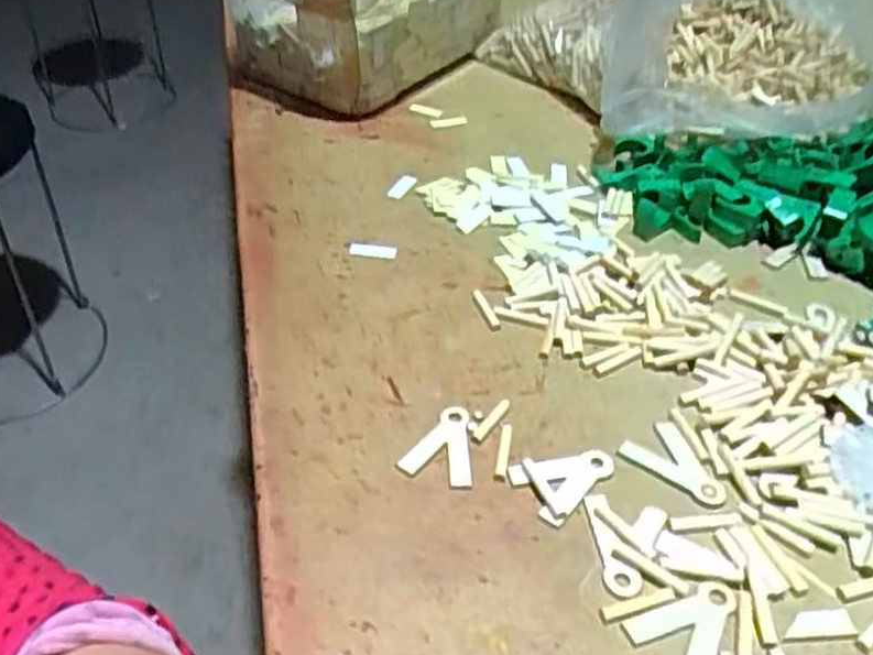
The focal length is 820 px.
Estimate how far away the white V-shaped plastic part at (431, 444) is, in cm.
37.1
